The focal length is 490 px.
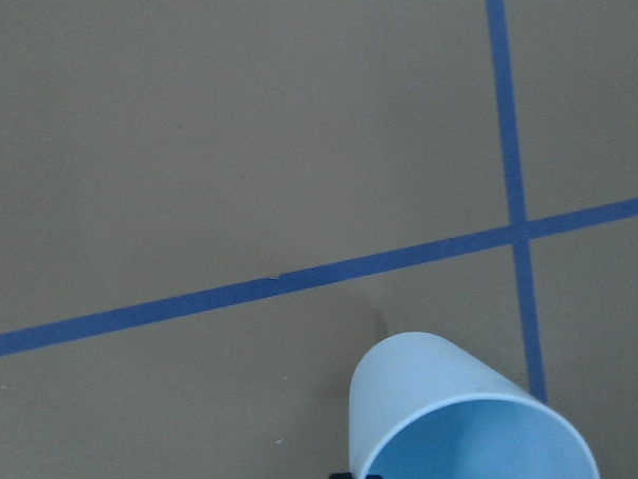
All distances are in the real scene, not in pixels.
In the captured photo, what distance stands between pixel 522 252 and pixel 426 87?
10.3 centimetres

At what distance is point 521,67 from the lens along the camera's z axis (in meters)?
0.255

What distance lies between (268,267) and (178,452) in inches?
3.97

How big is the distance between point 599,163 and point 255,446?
0.240 m

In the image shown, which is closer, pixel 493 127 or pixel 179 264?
pixel 179 264

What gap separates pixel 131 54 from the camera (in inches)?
8.61

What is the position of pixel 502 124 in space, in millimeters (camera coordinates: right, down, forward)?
(96, -60, 256)

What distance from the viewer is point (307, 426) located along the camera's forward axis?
25.1 cm

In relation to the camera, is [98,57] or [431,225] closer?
[98,57]

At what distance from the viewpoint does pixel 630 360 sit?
0.287 meters

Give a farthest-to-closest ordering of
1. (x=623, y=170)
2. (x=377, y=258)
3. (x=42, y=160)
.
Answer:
(x=623, y=170)
(x=377, y=258)
(x=42, y=160)

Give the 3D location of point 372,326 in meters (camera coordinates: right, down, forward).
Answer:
(0.028, 0.045, 0.252)

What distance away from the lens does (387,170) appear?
24.6cm

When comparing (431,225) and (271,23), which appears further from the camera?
(431,225)

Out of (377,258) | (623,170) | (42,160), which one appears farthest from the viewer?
(623,170)

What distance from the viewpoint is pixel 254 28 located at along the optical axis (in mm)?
227

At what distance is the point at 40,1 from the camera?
21.0 centimetres

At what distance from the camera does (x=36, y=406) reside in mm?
225

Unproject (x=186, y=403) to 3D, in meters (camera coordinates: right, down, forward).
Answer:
(-0.065, 0.080, 0.238)

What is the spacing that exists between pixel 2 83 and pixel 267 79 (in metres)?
0.114

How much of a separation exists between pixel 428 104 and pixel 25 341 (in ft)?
0.729

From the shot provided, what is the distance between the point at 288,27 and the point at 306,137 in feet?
0.168

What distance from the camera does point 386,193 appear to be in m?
0.247
